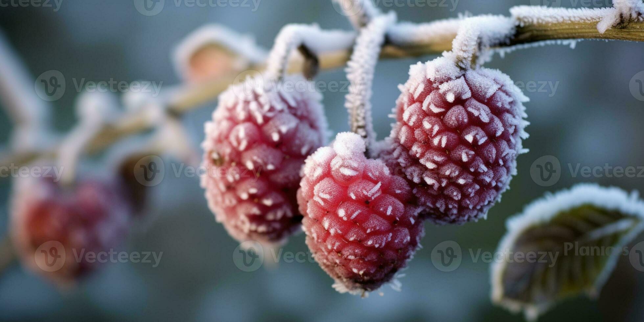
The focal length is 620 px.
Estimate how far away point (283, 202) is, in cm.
8.6
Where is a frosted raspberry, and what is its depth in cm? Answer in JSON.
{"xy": [261, 155], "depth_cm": 8.5}
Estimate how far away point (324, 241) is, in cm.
7.7
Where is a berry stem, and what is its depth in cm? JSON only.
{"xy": [365, 76], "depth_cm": 8.0}
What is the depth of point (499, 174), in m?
0.075
